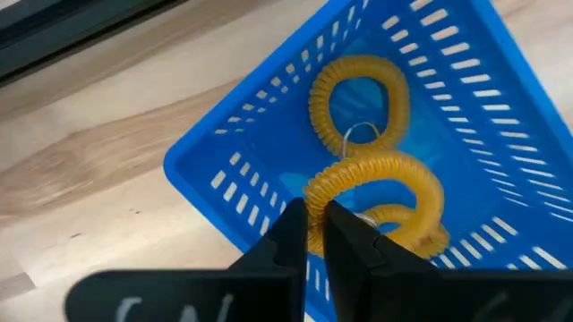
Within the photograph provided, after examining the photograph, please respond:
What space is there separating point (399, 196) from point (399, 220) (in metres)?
0.013

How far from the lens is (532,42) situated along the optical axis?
140 millimetres

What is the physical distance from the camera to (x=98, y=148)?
15.3 centimetres

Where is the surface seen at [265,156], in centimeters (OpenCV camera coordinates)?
(-1.2, -0.4, 15.3)

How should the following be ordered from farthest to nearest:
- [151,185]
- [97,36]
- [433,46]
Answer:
[151,185]
[97,36]
[433,46]

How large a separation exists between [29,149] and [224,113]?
0.433 ft

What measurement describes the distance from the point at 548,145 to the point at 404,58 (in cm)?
6.5

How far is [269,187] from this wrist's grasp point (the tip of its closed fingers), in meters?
0.045

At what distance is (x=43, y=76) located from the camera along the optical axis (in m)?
0.143

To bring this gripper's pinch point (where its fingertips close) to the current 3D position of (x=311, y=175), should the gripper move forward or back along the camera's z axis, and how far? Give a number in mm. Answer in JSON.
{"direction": "forward", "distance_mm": 47}

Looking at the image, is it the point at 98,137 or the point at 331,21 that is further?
the point at 98,137

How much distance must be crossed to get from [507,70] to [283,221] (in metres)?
0.086

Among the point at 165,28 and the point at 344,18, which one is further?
the point at 165,28

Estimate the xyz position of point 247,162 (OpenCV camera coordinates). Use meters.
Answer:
(-0.021, -0.001, 0.147)

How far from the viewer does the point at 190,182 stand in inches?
3.97

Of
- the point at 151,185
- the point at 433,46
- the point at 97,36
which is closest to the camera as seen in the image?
the point at 433,46

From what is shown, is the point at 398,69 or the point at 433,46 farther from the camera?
the point at 398,69

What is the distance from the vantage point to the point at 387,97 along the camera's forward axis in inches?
5.69

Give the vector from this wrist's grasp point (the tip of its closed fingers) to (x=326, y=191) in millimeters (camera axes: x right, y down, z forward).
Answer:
(3, -9, -10)

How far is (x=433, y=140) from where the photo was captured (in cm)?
15.4

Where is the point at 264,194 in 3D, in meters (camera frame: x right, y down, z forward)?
(-0.012, 0.015, 0.141)

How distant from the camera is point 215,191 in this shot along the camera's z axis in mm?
111

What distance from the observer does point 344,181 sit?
0.325ft

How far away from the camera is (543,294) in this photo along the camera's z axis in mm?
35

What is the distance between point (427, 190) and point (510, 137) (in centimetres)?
4.5

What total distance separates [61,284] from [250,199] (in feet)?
0.472

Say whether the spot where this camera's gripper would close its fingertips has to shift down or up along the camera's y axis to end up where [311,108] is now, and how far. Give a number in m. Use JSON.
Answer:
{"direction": "up", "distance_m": 0.046}
